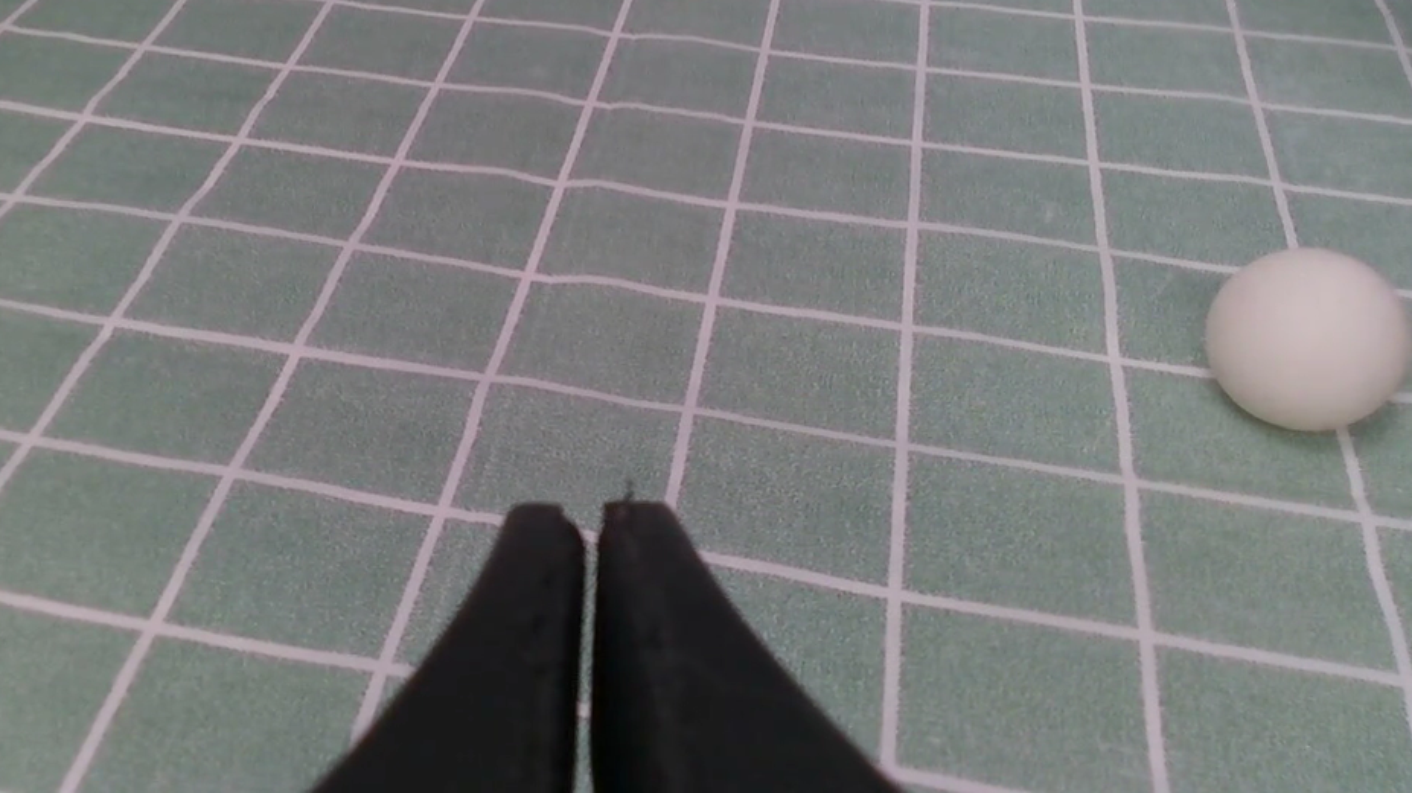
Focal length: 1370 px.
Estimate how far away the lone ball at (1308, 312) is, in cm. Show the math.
True size ≈ 3.8 cm
Edge pixels: (1308, 248), (1308, 431)
Size in pixels = 431 - 248 = 183 px
Depth = focal length · true size / size in pixels = 1370 · 3.8 / 183 = 28.4 cm
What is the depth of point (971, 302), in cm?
32.5
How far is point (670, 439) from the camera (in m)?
0.294
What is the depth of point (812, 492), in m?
0.283
